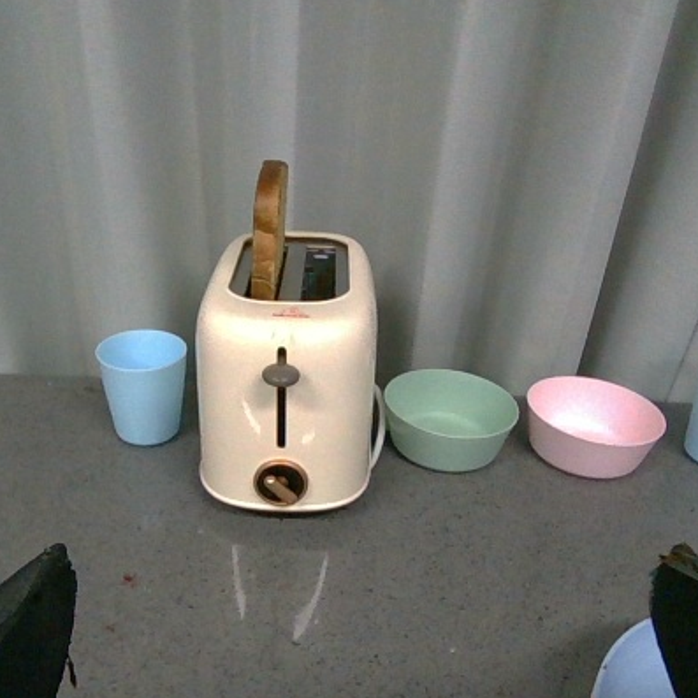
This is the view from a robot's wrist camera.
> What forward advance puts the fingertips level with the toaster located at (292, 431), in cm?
34.4
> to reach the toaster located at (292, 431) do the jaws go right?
Nope.
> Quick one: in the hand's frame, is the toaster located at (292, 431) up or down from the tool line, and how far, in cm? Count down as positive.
18.0
